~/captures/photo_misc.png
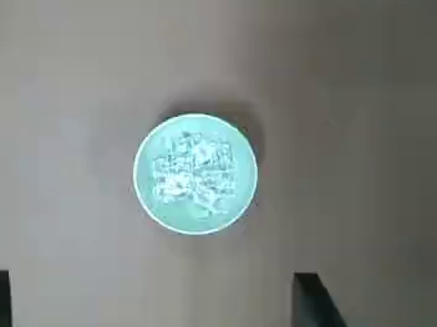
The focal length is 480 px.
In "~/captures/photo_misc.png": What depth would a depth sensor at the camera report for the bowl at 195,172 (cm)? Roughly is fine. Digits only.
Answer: 57
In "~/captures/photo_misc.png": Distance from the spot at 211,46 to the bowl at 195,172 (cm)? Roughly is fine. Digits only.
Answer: 15
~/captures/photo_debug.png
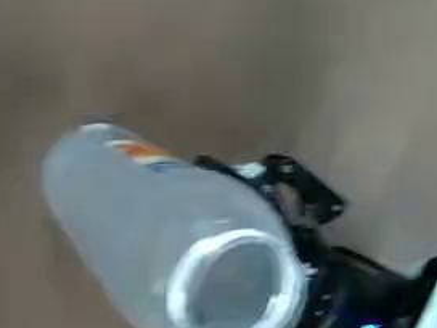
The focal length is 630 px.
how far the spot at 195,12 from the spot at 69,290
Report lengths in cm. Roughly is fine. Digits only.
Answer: 24
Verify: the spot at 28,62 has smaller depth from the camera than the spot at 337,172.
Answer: yes
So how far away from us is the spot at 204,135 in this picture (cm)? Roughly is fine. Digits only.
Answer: 52
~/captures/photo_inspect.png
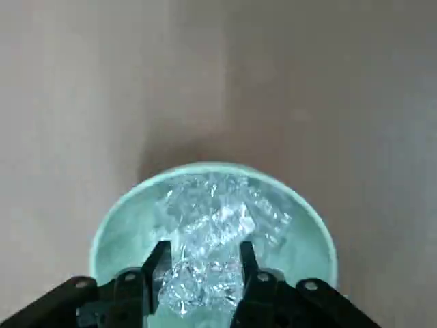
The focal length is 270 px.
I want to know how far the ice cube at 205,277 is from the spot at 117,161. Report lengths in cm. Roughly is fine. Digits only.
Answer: 10
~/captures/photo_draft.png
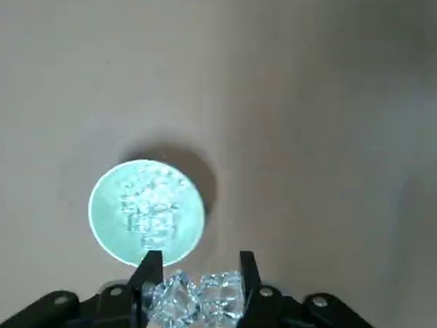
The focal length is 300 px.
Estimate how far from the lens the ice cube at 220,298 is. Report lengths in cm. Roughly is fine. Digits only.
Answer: 14
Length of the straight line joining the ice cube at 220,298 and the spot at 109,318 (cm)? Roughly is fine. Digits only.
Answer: 6
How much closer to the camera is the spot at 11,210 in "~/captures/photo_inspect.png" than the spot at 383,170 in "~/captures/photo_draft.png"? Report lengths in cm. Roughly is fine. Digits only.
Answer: 20
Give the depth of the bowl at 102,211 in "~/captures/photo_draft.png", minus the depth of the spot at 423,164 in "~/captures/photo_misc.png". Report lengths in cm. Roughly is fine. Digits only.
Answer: -22
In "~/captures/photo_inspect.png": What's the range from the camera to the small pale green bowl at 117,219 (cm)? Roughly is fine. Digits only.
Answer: 16
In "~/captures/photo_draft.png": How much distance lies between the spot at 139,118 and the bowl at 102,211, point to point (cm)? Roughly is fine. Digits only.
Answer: 13
